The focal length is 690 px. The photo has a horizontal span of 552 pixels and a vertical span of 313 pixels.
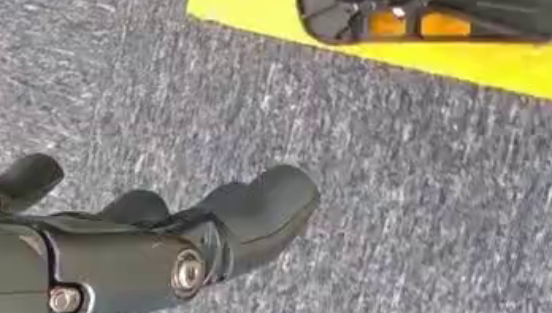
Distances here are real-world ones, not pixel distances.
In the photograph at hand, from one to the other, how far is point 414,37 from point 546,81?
0.344ft

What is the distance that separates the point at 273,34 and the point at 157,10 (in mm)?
151

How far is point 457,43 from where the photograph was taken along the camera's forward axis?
24.51 inches

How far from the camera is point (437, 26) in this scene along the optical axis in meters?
0.61

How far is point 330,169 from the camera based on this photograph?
68.1 cm

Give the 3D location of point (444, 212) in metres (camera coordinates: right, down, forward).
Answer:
(0.138, 0.045, 0.634)

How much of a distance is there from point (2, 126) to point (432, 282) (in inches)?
22.65

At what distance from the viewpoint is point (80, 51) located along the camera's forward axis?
2.700 feet

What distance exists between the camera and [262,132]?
712 mm

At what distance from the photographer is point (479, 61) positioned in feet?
2.03

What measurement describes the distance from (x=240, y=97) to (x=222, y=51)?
54 mm

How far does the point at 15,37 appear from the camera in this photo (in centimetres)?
87.6

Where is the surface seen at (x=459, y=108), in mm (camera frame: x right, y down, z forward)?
(151, -42, 626)

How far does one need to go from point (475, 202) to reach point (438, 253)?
2.12 inches

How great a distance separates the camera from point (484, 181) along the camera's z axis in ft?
2.03

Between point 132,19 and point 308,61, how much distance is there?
0.756 ft

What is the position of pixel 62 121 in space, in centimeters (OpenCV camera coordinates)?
(-26.8, -4.2, 83.7)

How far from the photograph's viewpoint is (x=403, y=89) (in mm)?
648
